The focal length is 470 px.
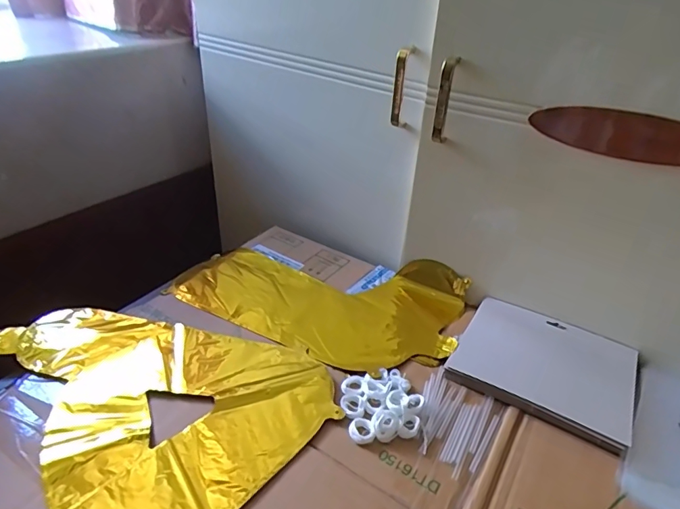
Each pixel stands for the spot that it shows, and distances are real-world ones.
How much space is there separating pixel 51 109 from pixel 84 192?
0.272 metres

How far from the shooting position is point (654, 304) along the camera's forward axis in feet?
2.064

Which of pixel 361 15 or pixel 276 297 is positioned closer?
pixel 276 297

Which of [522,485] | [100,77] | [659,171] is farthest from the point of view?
[100,77]

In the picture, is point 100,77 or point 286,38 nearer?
point 100,77

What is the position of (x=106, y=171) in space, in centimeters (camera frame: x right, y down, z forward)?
(-53.5, -19.1, 106.9)

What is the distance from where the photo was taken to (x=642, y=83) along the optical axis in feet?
3.515

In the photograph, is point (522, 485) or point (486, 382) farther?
point (486, 382)

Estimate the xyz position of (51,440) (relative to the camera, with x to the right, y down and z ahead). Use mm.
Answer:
(-283, 183, 458)

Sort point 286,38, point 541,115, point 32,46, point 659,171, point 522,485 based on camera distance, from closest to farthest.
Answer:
point 522,485 < point 541,115 < point 659,171 < point 286,38 < point 32,46

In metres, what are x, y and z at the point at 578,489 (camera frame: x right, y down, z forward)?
(0.228, 0.226, 0.447)

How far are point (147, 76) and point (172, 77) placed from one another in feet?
0.224

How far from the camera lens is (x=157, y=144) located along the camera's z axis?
44.07 inches

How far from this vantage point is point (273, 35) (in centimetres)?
112.8

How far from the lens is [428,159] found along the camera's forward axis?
0.641 metres

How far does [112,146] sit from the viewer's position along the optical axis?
1026mm

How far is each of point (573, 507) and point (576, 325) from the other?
11.14 inches

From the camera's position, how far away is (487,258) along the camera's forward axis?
0.685 meters

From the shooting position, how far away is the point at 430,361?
580 mm

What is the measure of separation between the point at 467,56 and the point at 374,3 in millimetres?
291

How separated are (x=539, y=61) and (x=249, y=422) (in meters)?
1.129

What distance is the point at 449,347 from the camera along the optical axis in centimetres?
59.4

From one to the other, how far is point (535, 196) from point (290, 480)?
0.493 meters
